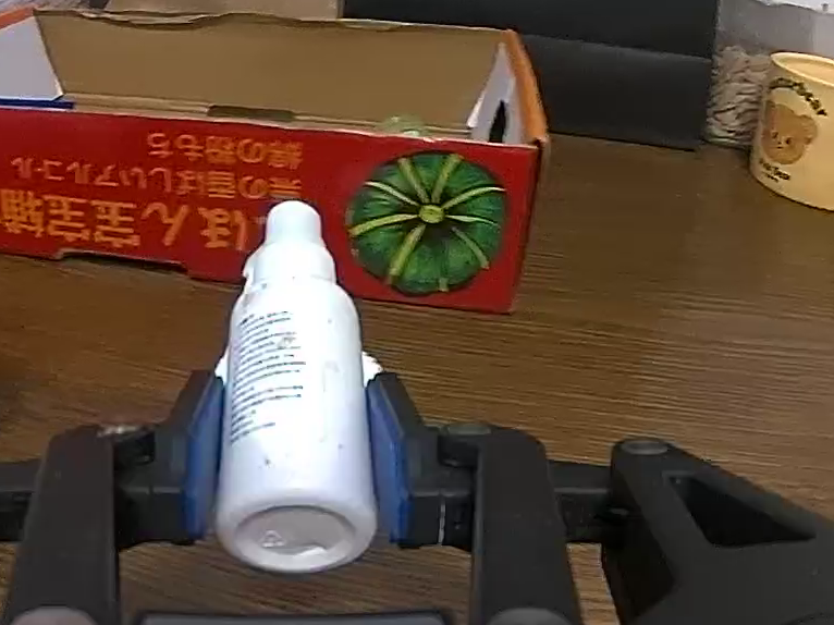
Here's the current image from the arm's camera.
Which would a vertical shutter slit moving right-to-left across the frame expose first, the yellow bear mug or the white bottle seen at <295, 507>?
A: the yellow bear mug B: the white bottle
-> A
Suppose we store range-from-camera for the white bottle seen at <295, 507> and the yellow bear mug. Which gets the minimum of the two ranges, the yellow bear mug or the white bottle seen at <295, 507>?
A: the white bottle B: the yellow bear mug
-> A
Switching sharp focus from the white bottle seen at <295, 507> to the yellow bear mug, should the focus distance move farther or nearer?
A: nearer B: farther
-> B
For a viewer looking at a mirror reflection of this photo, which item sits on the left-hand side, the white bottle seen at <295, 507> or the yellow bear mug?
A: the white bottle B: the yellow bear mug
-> B
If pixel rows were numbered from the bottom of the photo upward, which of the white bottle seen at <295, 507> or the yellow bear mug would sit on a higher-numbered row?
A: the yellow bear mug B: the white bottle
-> A
